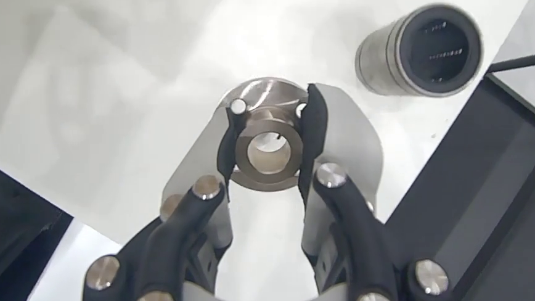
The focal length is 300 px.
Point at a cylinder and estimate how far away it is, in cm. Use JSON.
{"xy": [427, 52], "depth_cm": 18.3}
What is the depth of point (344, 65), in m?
0.224
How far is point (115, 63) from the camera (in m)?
0.222
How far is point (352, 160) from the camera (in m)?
0.098
